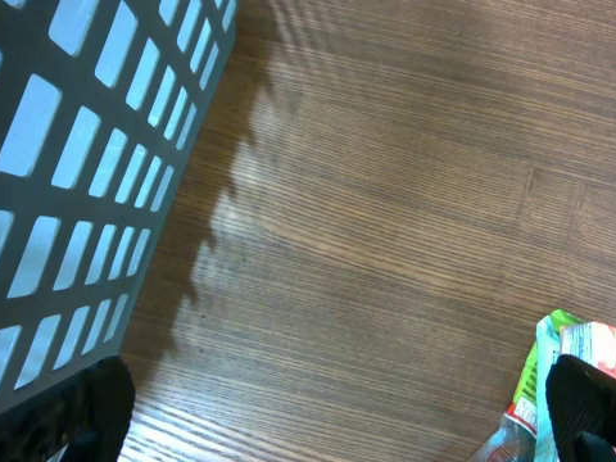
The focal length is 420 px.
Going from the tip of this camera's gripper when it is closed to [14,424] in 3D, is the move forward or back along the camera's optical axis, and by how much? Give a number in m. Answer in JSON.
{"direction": "back", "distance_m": 0.027}

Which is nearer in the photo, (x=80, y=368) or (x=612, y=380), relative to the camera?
(x=612, y=380)

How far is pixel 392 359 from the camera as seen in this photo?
0.872 ft

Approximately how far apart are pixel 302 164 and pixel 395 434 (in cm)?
18.6

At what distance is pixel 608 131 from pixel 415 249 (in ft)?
0.516

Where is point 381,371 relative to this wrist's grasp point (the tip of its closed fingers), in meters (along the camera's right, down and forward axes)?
(0.041, 0.057, 0.171)

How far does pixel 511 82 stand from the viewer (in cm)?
27.5

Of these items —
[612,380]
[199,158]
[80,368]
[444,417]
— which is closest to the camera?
[612,380]

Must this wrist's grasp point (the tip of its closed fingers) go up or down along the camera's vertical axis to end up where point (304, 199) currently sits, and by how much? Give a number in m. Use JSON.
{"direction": "up", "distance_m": 0.055}

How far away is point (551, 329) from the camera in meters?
0.243

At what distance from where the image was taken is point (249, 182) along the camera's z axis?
28.3 cm

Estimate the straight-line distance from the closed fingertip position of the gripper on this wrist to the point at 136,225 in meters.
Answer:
0.176

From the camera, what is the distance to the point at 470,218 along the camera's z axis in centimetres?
27.0

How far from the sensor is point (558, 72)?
0.896 feet

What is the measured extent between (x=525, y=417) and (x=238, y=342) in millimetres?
190

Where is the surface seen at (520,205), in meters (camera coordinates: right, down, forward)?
(0.142, -0.017, 0.268)

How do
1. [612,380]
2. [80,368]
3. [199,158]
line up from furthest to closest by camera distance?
[199,158]
[80,368]
[612,380]

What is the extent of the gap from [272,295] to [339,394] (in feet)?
0.252

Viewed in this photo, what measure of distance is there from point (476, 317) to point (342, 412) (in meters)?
0.107

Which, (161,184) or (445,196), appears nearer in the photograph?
(161,184)

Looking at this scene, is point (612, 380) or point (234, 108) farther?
point (234, 108)

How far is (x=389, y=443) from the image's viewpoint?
0.262m

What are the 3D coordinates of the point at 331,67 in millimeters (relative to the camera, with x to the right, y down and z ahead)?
(17, -112, 286)

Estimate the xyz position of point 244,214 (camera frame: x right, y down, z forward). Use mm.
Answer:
(-41, -11, 281)

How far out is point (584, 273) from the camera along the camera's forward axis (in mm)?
261

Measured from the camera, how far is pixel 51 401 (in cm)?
7.5

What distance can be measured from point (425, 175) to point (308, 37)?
12.5cm
